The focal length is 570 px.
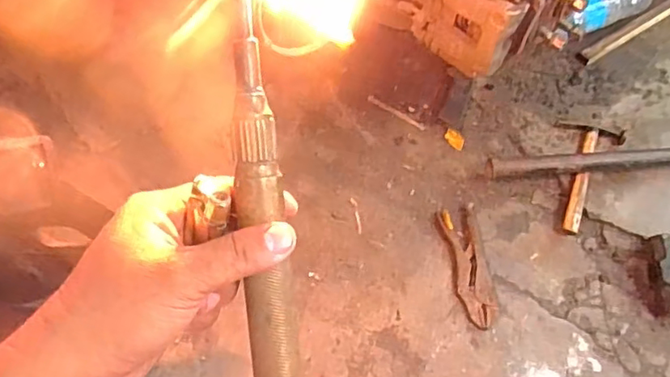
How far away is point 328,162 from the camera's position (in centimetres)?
100.4

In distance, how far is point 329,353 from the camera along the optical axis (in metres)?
0.83

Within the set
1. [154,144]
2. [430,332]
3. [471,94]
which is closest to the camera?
[430,332]

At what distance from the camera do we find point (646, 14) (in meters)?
1.17

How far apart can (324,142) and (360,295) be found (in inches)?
11.43

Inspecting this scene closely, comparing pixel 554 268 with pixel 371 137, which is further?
pixel 371 137

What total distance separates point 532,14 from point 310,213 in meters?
0.45

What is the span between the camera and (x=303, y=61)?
1090mm

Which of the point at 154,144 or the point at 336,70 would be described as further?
the point at 336,70

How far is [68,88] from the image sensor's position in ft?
3.41

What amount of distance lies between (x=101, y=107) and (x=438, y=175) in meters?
0.61

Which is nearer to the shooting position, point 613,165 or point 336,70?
point 613,165

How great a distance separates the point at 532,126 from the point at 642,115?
0.21 meters

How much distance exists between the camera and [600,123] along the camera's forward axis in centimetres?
105.8

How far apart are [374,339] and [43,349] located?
0.63m

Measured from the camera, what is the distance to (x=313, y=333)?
0.85 m

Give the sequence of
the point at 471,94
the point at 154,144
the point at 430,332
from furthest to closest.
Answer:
the point at 471,94 → the point at 154,144 → the point at 430,332

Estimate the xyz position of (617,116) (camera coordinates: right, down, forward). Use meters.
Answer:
(0.526, -0.135, 1.069)

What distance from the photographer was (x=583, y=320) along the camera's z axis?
0.90 m

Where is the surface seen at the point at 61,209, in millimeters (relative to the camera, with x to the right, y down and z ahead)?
(-222, 17, 467)

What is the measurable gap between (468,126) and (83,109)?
0.69 meters

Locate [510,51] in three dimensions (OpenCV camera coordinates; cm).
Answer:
(22.8, -17.8, 74.5)

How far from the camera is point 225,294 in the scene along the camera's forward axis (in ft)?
1.09
